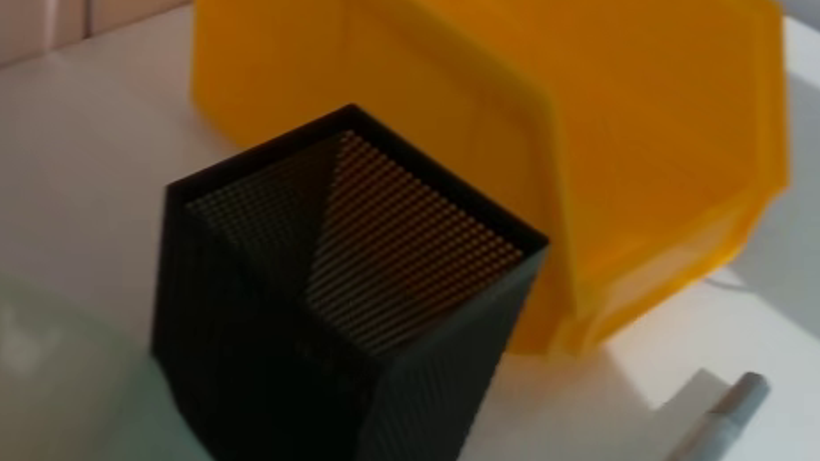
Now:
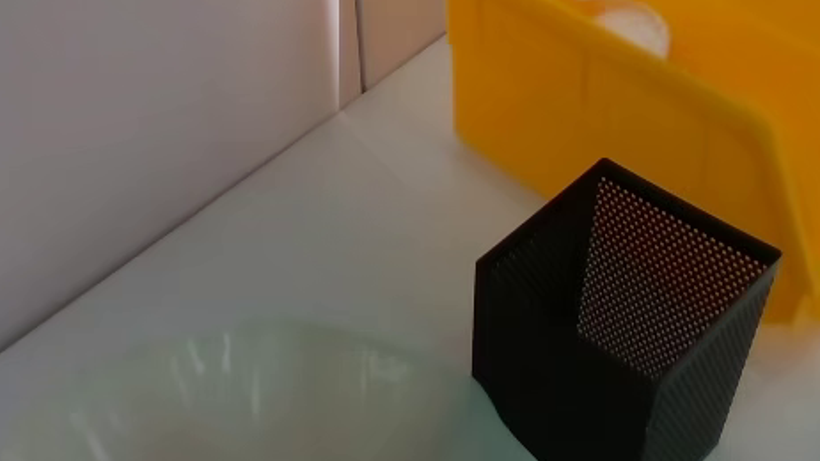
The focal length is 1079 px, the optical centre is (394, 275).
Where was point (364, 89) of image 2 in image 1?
[88, 34]
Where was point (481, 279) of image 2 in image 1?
[173, 213]
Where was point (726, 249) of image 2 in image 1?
[486, 233]
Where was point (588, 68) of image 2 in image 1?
[352, 18]
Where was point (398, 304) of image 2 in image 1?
[79, 279]
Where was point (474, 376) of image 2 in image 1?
[153, 354]
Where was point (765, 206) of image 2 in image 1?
[535, 202]
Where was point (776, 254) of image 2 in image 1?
[543, 241]
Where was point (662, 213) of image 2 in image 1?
[418, 179]
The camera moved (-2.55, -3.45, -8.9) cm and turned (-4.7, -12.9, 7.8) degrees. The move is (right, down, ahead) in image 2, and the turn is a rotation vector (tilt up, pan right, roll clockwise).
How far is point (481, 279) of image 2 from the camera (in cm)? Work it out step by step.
Same point in image 1: (173, 213)
Lens distortion: small
With the camera's turn undone = (173, 213) rotated by (4.7, 12.9, -7.8) degrees = (405, 140)
Shift in y = 140 - 279 = -139 px
Pixels from centre = 140 - 275 = -135 px
Depth = (focal length · move down - pixels from centre · move ahead) / shift = (1079 · (-3.45) - (-135) · (-8.9)) / (-139) = (-3722.55 - 1201.5) / (-139) = -4924.05 / (-139) = 35.4 cm
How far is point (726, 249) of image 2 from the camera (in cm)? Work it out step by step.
Same point in image 1: (486, 233)
Lens distortion: small
With the camera's turn undone = (486, 233) rotated by (4.7, 12.9, -7.8) degrees = (728, 110)
Shift in y = 110 - 249 = -139 px
Pixels from centre = 110 - 275 = -165 px
Depth = (focal length · move down - pixels from centre · move ahead) / shift = (1079 · (-3.45) - (-165) · (-8.9)) / (-139) = (-3722.55 - 1468.5) / (-139) = -5191.05 / (-139) = 37.3 cm
